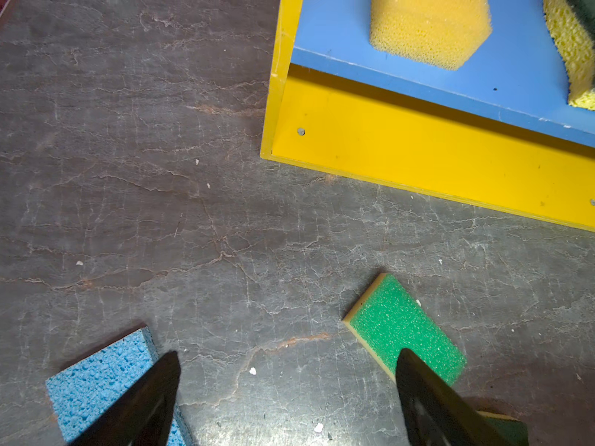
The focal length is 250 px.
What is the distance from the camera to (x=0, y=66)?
25.4 cm

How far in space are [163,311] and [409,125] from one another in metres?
0.351

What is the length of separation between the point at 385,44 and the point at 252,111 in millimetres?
177

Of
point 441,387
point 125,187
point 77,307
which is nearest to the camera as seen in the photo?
point 441,387

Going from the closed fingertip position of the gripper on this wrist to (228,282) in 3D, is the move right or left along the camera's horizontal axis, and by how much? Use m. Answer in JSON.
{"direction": "left", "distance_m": 0.066}

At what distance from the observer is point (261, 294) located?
10.12 inches

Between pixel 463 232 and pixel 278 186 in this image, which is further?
pixel 463 232

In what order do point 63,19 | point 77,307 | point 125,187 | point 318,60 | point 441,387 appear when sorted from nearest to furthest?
1. point 441,387
2. point 318,60
3. point 77,307
4. point 125,187
5. point 63,19

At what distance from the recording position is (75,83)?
26.6cm

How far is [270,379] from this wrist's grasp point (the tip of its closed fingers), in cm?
17.3

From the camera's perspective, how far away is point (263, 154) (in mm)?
283

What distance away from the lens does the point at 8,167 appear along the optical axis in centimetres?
23.3

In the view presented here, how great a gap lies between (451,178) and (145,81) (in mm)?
388

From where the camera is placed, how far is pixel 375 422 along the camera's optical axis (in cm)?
25.3

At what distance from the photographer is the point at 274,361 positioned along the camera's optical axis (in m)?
0.245

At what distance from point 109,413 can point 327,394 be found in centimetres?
22.9

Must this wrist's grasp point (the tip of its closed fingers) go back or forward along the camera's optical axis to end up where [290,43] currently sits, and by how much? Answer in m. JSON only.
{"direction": "forward", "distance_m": 0.061}

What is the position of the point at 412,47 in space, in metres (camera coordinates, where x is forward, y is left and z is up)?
(0.168, -0.076, 0.109)

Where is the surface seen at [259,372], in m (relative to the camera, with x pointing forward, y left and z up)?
(0.240, 0.037, -0.134)

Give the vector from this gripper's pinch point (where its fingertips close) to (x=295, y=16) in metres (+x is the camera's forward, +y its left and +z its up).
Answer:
(0.045, -0.002, 0.159)

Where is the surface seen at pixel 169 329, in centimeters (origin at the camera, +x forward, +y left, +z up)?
(23.2, 12.1, -9.3)

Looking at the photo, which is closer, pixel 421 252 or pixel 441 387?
pixel 441 387

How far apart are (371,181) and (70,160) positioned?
1.083 ft

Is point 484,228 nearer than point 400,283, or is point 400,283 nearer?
point 400,283

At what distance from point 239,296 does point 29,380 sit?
0.181 meters

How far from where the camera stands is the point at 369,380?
261mm

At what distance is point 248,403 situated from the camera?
0.762 ft
